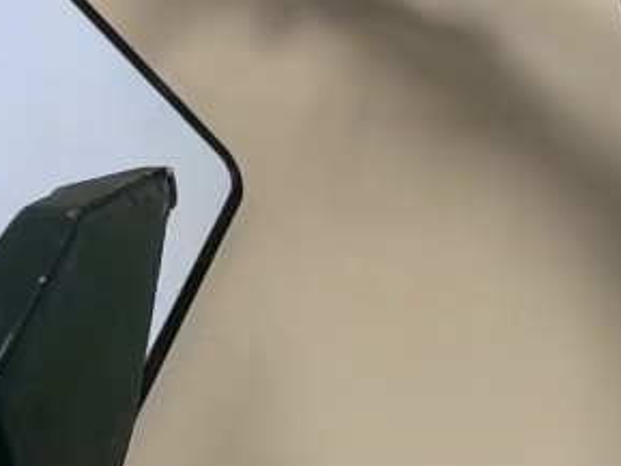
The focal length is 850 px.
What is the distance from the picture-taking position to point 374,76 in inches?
15.09

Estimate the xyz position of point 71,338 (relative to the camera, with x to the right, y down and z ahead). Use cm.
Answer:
(-2.0, 0.9, 7.4)

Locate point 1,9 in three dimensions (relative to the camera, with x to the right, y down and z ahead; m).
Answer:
(-0.084, -0.061, 0.231)

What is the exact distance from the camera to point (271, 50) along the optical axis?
1.254 feet

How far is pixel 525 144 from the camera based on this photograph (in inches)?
14.56

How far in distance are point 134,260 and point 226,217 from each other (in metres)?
0.186

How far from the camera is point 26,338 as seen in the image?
0.217 feet

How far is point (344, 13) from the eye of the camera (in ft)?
1.379

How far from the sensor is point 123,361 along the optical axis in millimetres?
89

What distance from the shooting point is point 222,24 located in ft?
1.291

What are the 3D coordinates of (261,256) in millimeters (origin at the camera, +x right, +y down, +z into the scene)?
(-16, 8, 290)

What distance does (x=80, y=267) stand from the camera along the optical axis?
7.5 cm

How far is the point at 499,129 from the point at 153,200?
0.296 meters

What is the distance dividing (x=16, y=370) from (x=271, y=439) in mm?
180

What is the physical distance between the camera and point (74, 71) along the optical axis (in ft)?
0.805
